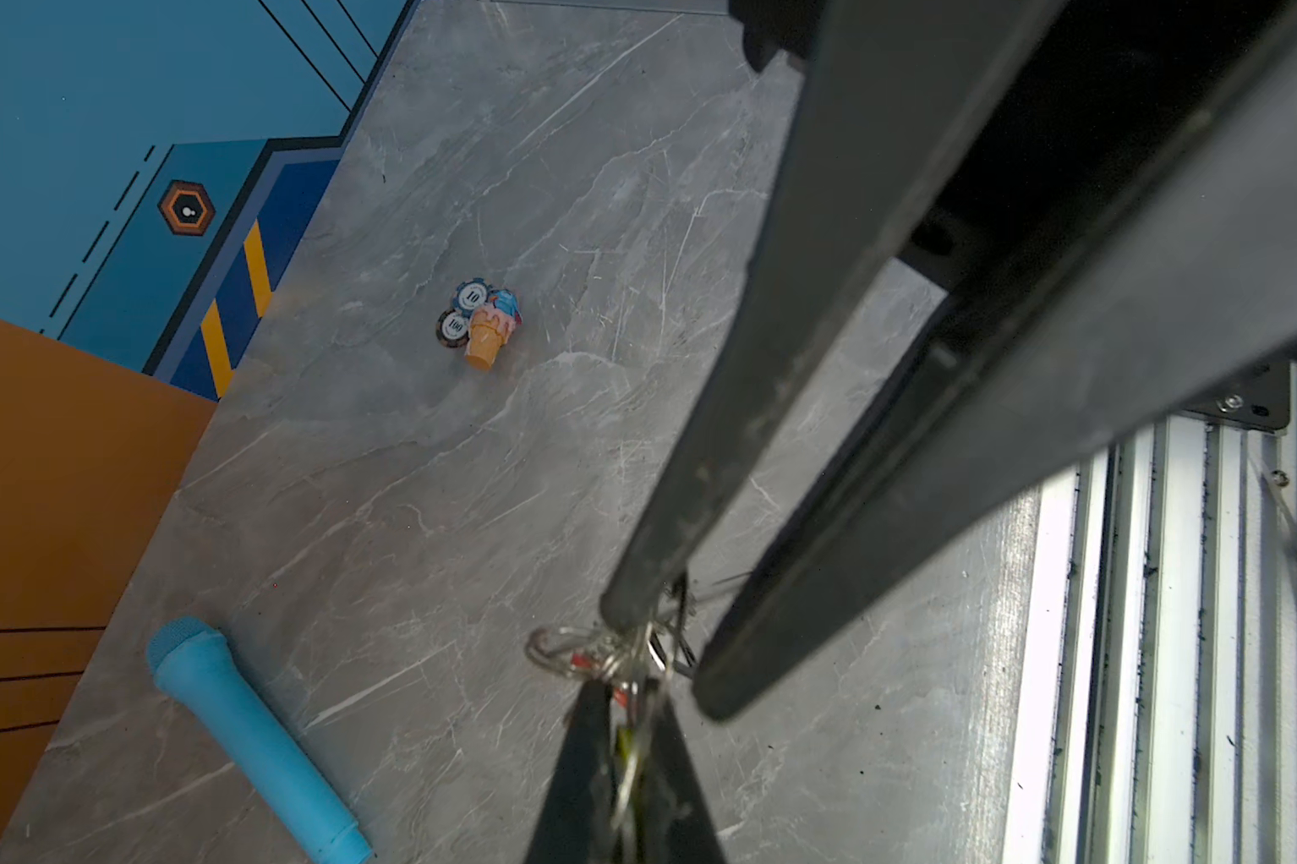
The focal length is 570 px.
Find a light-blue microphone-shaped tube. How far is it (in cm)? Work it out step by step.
Position in the image: (190, 658)
Opposite edges: (161, 629), (367, 858)
Size in pixels = sqrt((367 - 161)**2 + (858 - 629)**2) = 308 px
Real size ~ 22.9 cm
Depth = focal length * real size / size in pixels = 570 * 22.9 / 308 = 42.4 cm
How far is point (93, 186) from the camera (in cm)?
43.4
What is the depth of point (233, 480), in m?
0.527
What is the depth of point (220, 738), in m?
0.420
